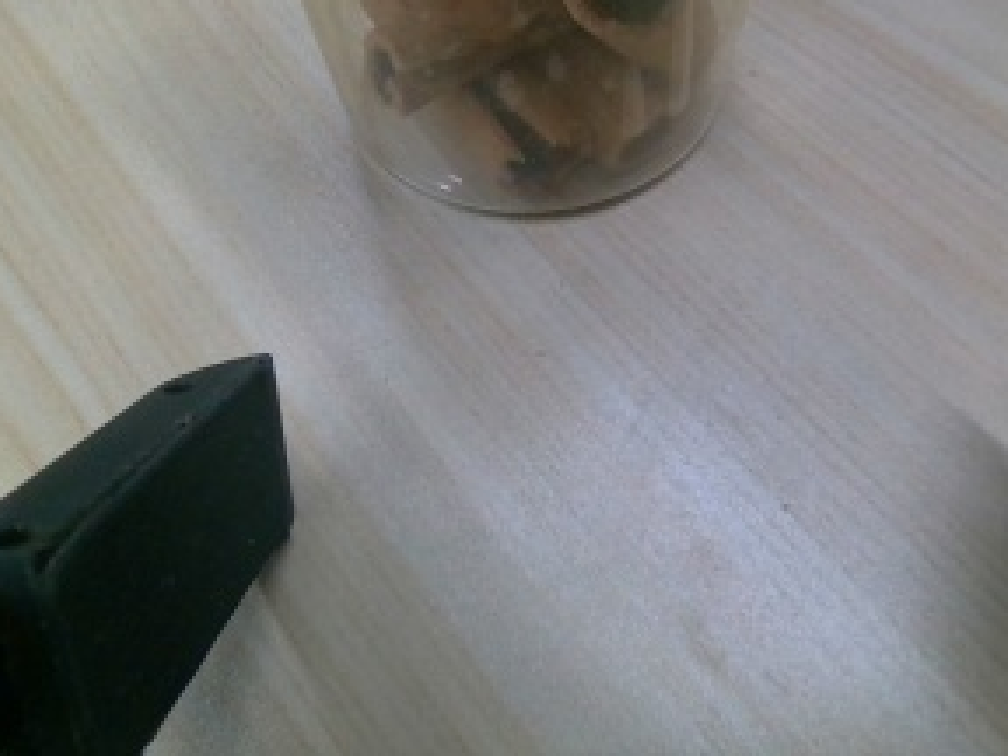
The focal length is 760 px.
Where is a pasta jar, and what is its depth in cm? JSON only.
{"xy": [523, 33], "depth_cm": 9.4}
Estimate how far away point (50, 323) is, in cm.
10.9
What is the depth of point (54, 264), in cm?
11.3
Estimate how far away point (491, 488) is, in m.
0.098
